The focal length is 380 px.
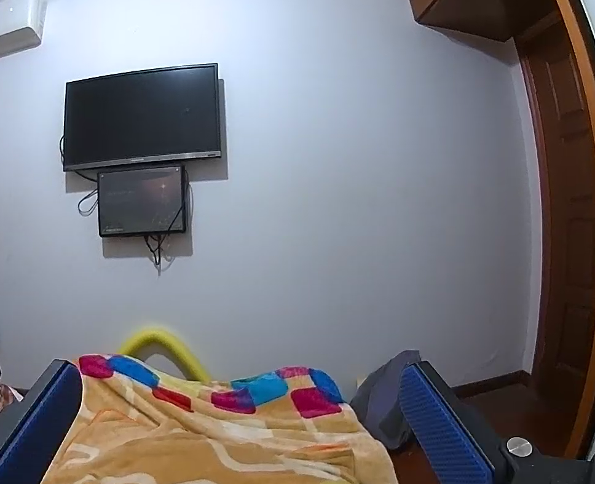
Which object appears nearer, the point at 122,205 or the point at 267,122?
the point at 122,205

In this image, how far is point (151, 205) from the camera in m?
1.508

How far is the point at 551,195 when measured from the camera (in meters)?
1.734

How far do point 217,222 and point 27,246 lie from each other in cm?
94.1

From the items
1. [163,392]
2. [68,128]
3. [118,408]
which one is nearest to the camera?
[118,408]

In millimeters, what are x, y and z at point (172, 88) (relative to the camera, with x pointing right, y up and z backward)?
(-525, 681, -1503)

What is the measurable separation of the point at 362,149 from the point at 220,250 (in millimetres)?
801

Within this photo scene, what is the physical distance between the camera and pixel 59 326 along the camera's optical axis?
1.515 meters

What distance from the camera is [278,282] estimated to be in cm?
167.8

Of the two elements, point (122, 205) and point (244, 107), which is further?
point (244, 107)

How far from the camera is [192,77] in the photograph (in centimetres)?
151.5

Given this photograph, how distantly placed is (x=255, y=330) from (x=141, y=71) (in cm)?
128.9

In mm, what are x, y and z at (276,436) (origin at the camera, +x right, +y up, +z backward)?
(-36, -435, -773)

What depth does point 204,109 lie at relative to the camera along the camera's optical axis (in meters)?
1.531

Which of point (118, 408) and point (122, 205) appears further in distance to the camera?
point (122, 205)

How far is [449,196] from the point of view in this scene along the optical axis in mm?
1809

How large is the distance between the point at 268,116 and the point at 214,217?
52.0 cm

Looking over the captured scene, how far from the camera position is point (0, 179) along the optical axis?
4.734ft

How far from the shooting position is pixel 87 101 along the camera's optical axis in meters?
1.439

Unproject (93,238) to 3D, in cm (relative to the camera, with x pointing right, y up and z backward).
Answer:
(-91.6, 2.4, -153.9)

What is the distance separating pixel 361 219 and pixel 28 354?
1.764 metres

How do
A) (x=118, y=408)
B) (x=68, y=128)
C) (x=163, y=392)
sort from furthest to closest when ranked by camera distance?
(x=68, y=128), (x=163, y=392), (x=118, y=408)

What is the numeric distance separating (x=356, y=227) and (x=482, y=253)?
738mm
